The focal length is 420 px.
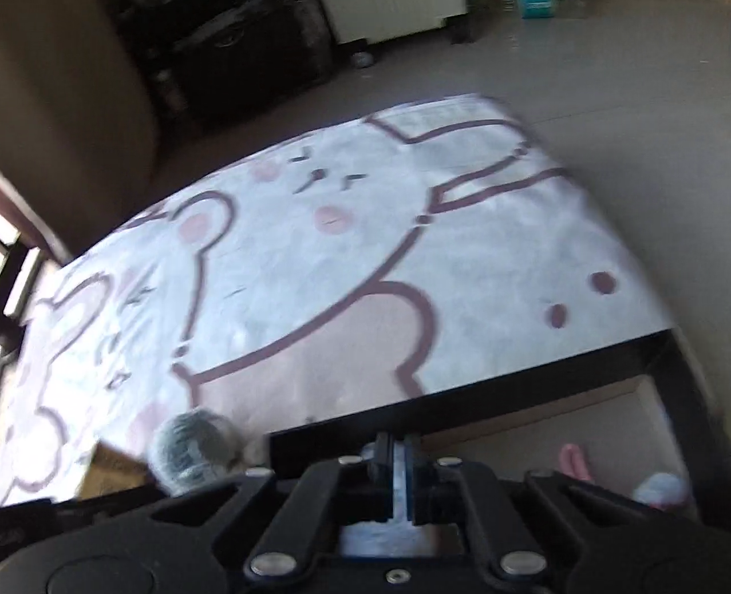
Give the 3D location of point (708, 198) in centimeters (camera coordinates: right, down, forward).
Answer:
(48.8, -15.3, 43.7)

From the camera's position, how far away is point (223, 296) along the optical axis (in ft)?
1.178

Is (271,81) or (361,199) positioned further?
(271,81)

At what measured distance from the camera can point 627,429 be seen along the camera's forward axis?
0.183m

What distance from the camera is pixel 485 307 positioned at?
267 mm

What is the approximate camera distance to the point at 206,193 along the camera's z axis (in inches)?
18.53

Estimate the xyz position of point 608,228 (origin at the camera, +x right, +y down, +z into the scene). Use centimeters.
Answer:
(18.6, -5.6, 28.0)

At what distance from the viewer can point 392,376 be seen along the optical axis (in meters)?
0.258

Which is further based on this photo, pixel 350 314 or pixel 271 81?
pixel 271 81

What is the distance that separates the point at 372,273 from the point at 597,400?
0.186 metres

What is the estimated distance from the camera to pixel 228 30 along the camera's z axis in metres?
0.869

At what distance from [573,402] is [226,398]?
23.4cm

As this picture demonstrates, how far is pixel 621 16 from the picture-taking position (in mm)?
872

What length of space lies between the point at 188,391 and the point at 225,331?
0.059 m

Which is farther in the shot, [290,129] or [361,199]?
[290,129]

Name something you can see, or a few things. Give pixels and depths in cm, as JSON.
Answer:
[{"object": "pink toy", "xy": [574, 458], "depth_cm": 18.4}]

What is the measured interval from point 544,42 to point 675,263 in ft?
2.525

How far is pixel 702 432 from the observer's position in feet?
0.417
